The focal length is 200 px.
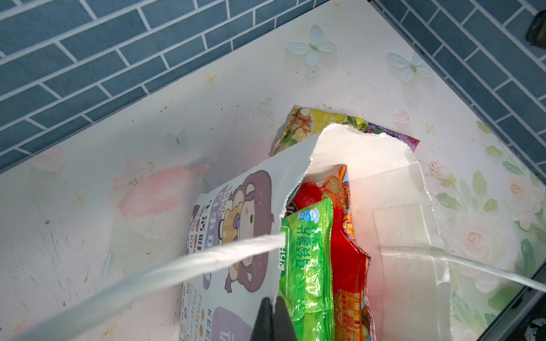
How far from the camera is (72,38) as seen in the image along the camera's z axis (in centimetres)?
32.0

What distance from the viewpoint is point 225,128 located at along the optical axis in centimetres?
42.7

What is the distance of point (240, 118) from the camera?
1.437 ft

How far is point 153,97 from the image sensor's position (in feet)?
1.443

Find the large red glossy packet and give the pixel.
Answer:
(346,260)

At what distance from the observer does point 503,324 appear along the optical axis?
34.1 centimetres

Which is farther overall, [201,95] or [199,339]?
[201,95]

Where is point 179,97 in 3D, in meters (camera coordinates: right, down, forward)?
(-0.199, -0.142, 0.443)

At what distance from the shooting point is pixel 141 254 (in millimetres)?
341

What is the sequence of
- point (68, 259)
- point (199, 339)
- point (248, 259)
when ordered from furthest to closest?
point (68, 259), point (199, 339), point (248, 259)

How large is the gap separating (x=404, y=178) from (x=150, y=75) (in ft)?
1.615

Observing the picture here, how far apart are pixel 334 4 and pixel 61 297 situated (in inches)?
32.05

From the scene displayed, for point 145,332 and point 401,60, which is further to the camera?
point 401,60

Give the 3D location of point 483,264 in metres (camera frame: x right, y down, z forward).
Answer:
(0.395, 0.164, 0.372)

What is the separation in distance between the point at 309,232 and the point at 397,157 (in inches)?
4.22

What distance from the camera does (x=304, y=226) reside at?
0.189 m

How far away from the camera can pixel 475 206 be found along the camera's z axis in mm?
411

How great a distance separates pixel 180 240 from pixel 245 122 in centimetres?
24.8
